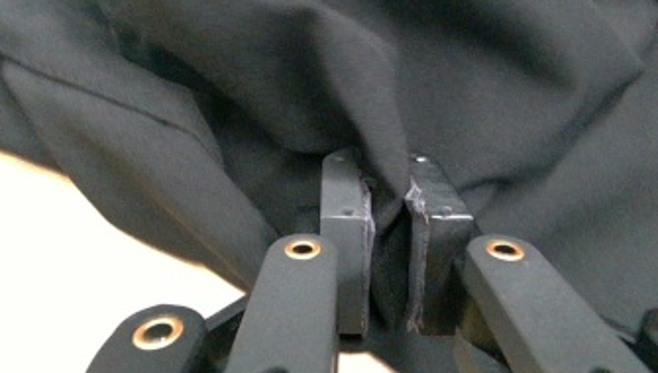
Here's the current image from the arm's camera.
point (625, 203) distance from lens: 14 centimeters
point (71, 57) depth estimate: 10 centimeters
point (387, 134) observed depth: 10 centimeters
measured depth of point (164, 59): 10 centimeters
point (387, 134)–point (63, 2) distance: 9 centimeters
